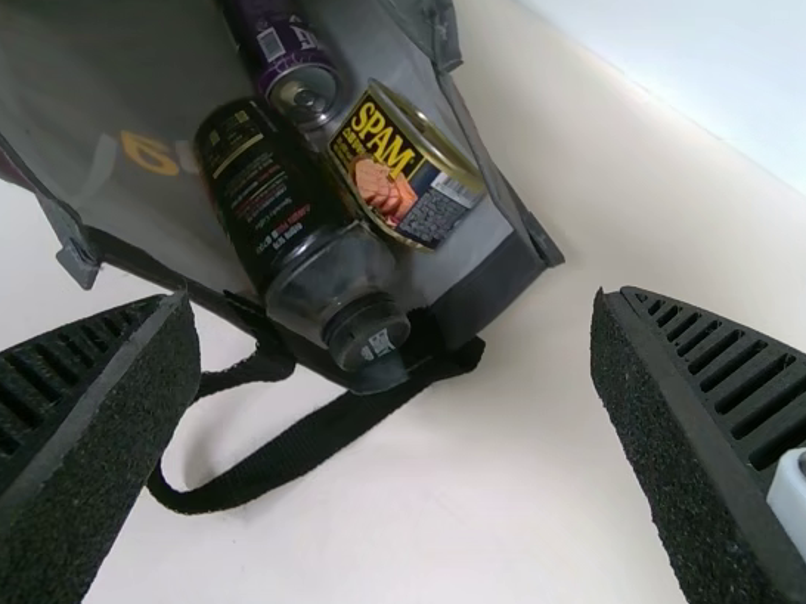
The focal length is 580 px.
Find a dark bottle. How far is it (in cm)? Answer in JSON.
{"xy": [315, 263], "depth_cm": 27.1}
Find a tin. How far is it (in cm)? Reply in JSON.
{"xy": [411, 177], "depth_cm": 29.1}
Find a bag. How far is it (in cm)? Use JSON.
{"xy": [99, 56], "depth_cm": 40.4}
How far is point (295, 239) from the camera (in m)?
0.274
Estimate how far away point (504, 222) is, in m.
0.306
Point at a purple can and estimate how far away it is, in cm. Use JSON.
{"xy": [293, 71], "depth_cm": 36.1}
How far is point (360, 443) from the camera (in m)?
0.296
